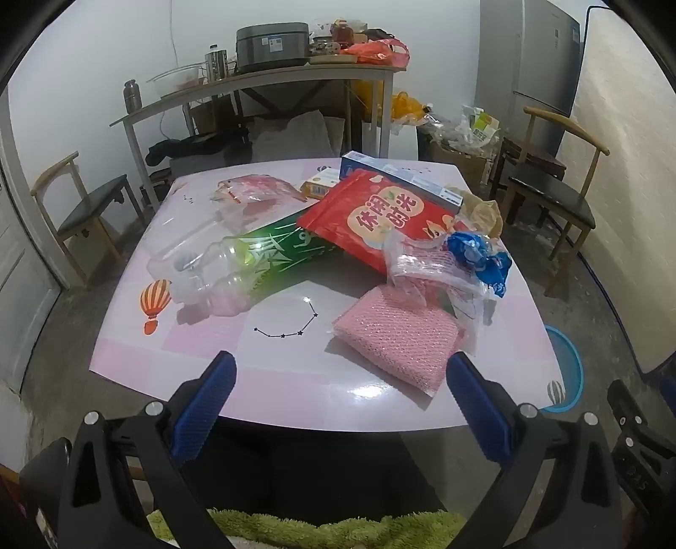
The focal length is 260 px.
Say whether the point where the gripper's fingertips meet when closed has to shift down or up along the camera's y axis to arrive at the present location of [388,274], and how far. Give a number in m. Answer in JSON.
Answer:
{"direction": "up", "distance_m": 0.045}

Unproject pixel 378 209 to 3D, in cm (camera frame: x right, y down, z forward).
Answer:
(4.8, -9.0, 30.0)

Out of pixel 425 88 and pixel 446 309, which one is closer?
pixel 446 309

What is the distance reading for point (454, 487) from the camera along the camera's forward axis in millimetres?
467

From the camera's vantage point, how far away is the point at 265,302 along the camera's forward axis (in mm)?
294

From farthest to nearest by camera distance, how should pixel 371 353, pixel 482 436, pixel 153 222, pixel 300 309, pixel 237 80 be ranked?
1. pixel 237 80
2. pixel 153 222
3. pixel 300 309
4. pixel 371 353
5. pixel 482 436

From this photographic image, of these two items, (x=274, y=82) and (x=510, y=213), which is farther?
(x=510, y=213)

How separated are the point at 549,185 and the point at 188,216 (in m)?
1.207

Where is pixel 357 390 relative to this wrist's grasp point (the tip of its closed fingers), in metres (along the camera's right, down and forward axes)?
(0.018, 0.061, 0.095)

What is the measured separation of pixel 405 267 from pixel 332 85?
5.708 feet

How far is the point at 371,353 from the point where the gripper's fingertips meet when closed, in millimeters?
107

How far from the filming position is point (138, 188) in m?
1.340

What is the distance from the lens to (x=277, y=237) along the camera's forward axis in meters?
0.282

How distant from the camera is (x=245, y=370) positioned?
0.778 ft

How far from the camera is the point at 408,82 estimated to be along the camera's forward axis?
1584 mm

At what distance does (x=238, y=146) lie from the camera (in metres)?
1.100

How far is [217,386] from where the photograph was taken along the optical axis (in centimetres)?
9.0

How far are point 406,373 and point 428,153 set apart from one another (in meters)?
1.709

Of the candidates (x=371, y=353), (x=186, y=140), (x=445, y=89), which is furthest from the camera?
(x=445, y=89)

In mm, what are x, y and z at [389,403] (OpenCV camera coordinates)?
(46, 107, 215)

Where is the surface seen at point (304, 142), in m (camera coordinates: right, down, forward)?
(-0.187, -0.787, 1.281)

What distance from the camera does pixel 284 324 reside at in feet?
0.901

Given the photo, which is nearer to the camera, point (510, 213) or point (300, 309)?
point (300, 309)

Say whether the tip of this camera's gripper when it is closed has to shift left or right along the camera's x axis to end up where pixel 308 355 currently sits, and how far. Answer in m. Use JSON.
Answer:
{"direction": "left", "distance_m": 0.030}

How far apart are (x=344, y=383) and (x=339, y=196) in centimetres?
21.5

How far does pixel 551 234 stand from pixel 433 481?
1501 mm

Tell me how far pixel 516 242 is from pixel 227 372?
1.411 metres
